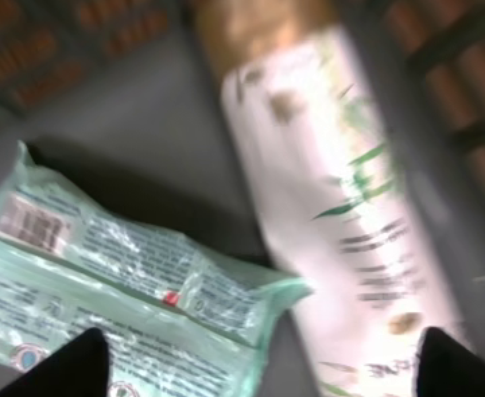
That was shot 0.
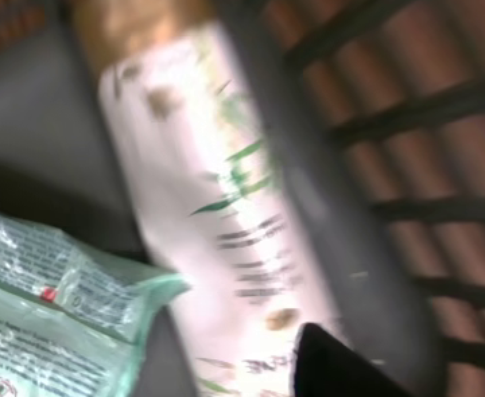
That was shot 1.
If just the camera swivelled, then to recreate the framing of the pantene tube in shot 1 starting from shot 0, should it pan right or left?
right
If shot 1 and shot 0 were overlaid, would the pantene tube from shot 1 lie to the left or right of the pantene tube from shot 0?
left
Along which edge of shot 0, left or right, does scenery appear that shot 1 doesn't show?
left
